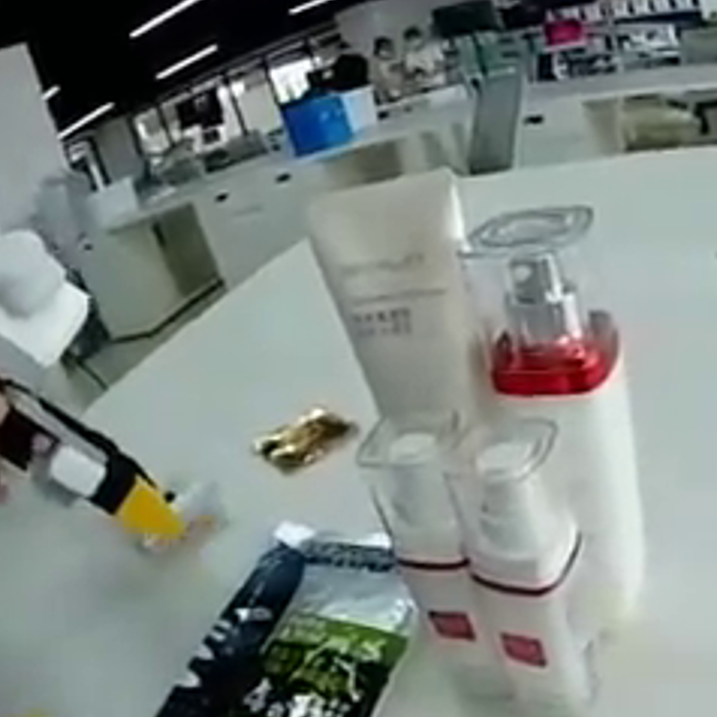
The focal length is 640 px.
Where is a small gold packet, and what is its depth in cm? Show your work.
Location: (293, 444)
Endpoints: (269, 459), (343, 419)
Apparent size = sqrt((343 - 269)^2 + (459 - 419)^2) = 84 px
True size ≈ 6.2 cm
Distance = focal length * true size / apparent size = 640 * 6.2 / 84 = 47.2 cm
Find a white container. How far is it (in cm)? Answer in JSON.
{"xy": [387, 239], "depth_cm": 19.6}
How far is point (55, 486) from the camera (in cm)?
31.1
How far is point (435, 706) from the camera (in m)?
0.240
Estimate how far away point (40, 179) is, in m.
3.456
